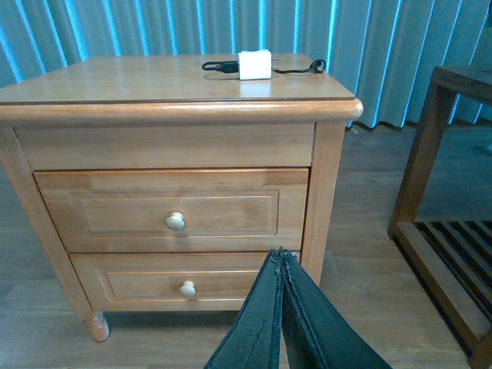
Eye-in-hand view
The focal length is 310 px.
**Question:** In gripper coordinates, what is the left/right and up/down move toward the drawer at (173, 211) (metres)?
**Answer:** Aligning the claw with the drawer at (173, 211) in the tool frame takes 0.115 metres left and 0.182 metres down.

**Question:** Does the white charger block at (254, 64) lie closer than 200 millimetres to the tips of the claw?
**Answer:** no

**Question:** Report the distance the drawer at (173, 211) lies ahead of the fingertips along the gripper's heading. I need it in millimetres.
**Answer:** 291 millimetres forward.

